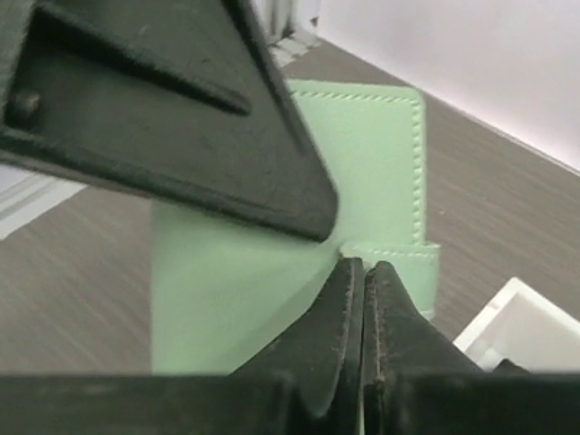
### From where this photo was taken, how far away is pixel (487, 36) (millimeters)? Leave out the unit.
663

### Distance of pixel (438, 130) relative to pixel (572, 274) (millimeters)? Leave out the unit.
223

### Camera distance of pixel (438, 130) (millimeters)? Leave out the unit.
689

